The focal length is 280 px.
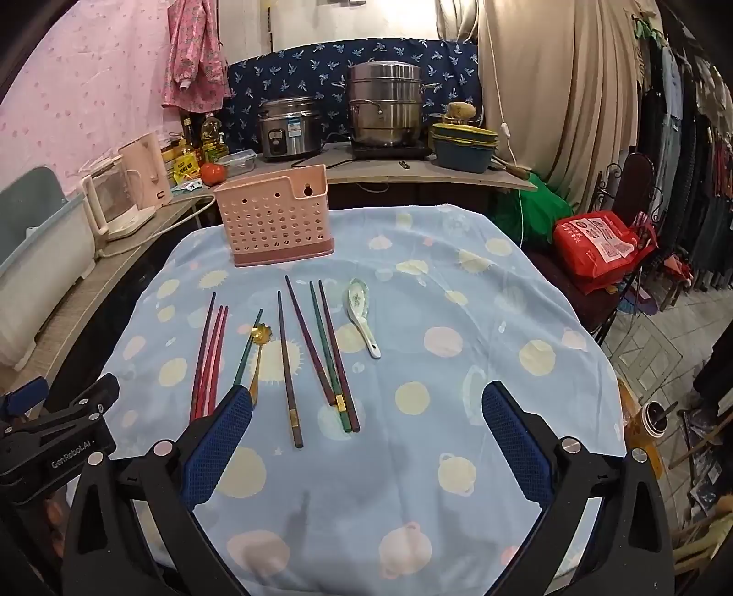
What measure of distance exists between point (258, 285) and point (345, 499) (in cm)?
33.4

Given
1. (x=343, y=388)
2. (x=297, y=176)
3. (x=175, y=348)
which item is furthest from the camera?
(x=297, y=176)

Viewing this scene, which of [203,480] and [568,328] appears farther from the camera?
[568,328]

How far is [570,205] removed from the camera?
1.067m

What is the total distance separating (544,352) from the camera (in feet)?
0.933

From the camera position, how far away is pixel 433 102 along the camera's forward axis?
99.3 cm

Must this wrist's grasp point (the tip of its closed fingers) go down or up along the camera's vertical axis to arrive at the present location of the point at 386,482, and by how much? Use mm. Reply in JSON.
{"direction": "down", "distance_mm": 110}

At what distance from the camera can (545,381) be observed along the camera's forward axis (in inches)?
10.20

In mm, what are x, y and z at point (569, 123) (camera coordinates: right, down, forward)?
(907, -835, 832)

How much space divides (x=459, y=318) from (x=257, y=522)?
1.026 ft

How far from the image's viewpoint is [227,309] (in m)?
0.385

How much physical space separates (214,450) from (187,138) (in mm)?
1240

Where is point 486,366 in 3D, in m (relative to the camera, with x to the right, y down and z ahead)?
(0.128, 0.064, 0.287)

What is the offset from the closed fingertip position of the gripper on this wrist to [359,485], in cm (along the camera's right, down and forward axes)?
(-0.9, 11.3, 7.7)

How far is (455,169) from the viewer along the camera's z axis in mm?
820

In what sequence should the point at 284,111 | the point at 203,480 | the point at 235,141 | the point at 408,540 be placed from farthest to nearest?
1. the point at 235,141
2. the point at 284,111
3. the point at 408,540
4. the point at 203,480

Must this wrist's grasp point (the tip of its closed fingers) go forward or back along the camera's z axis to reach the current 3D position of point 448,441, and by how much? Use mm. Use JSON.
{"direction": "forward", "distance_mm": 102}

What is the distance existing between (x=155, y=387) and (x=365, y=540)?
0.302 metres

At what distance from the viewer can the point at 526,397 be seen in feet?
0.828

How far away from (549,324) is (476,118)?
1.111 metres

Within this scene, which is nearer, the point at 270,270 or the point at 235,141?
the point at 270,270

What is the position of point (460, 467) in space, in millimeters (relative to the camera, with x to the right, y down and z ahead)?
(80, 139, 211)

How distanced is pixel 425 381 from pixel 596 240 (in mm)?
961

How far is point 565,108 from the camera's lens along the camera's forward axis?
2.589ft

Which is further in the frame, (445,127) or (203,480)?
(445,127)

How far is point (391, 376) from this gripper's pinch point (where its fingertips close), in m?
0.166

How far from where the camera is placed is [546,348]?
0.287 meters
